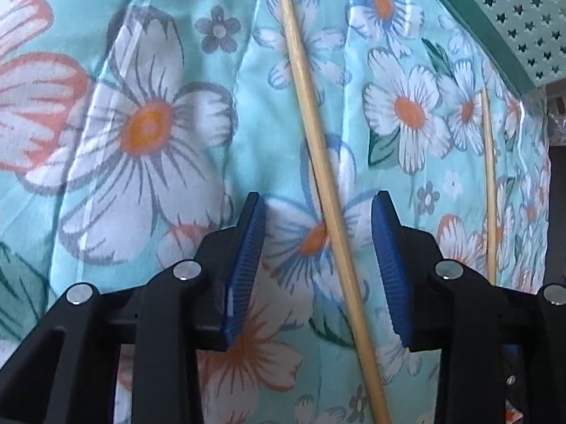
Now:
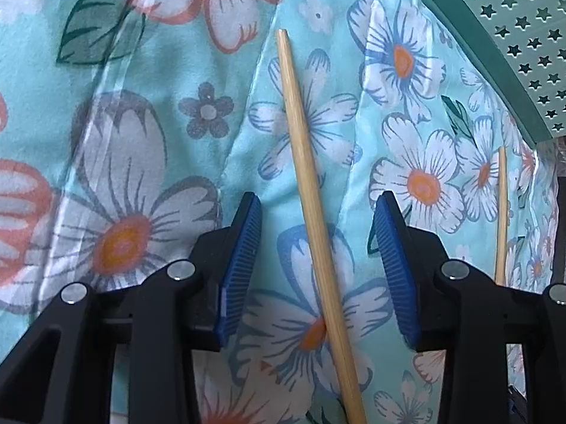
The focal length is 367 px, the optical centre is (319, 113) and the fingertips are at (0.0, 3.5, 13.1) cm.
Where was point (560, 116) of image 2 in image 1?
[541, 65]
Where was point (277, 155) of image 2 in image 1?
[284, 68]
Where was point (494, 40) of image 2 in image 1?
out of view
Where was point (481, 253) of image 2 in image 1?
[471, 182]
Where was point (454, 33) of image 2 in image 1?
out of view
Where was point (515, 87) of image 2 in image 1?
[493, 36]
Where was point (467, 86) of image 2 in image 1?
[446, 31]
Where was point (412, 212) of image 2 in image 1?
[401, 133]
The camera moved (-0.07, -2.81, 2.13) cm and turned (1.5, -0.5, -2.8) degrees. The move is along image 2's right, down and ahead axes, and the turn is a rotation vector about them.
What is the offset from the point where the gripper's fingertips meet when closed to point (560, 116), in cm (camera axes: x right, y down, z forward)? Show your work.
Match in image 1: (541, 65)
Lens distortion: too large to triangulate
Depth ≈ 25.3 cm
Right of the camera ≈ 19.8 cm
Down from the camera ≈ 0.3 cm
From the fingertips = (right, down, depth) − fingertips = (19.8, 0.3, 25.3) − (0.0, 3.5, 13.1) = (19.8, -3.2, 12.2) cm
Between the fingers? no
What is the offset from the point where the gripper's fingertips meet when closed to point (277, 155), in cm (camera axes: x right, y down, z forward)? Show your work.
Match in image 1: (284, 68)
Lens distortion: small
With the camera's turn undone = (284, 68) rotated by (-1.5, 0.5, 2.8) degrees = (289, 76)
Disparity in y = 76 − 155 = -79 px
Pixels from centre = 76 − 113 = -37 px
Depth = (focal length × move down − pixels from centre × move ahead) / disparity = (367 × (-2.81) − (-37) × 2.13) / (-79) = (-1031.27 − (-78.81)) / (-79) = -952.46 / (-79) = 12.1 cm
Right of the camera = (x − centre x) × depth / focal length = (277 − 319) × 12.1 / 367 = -1.4 cm
Down from the camera = (y − centre y) × depth / focal length = (155 − 113) × 12.1 / 367 = 1.4 cm
From the fingertips = (right, down, depth) − fingertips = (-1.4, 1.4, 12.1) − (0.0, 3.5, 13.1) = (-1.4, -2.1, -1.0) cm
Between the fingers? no
